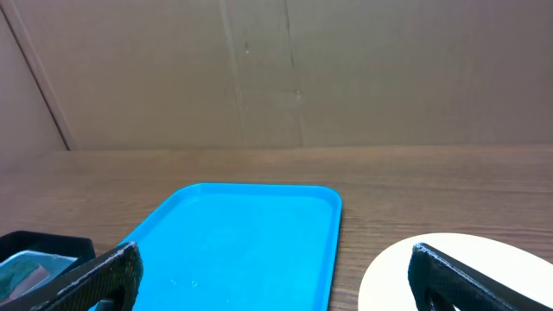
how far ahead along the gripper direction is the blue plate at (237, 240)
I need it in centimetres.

About 22.9cm.

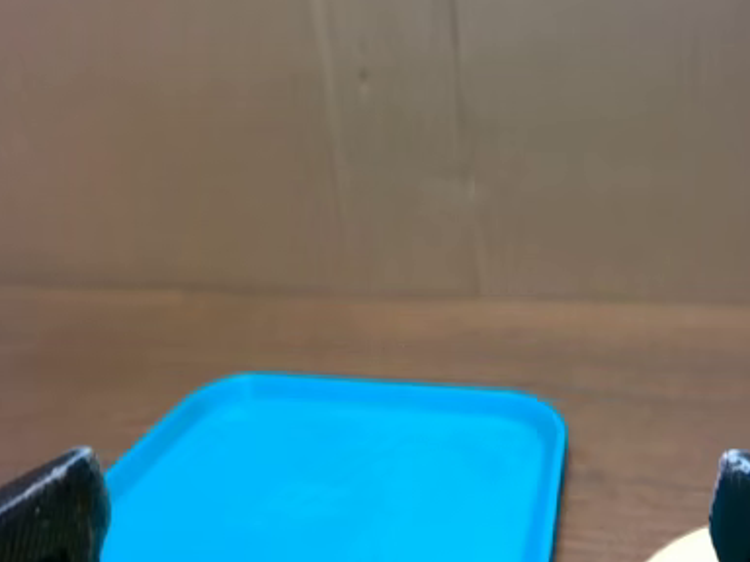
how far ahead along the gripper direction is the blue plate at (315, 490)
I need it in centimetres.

About 23.6cm.

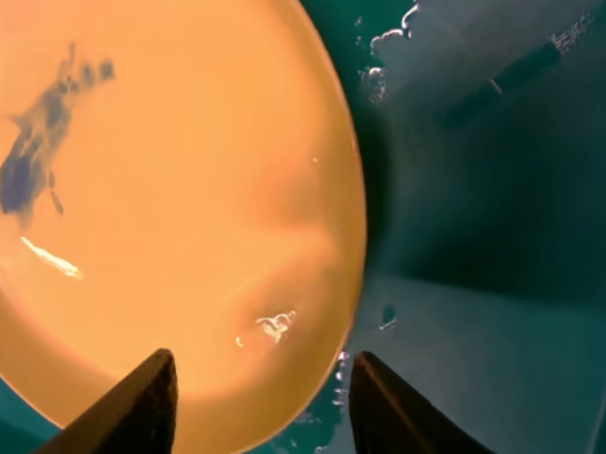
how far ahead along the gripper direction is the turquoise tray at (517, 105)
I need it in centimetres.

About 2.8cm.

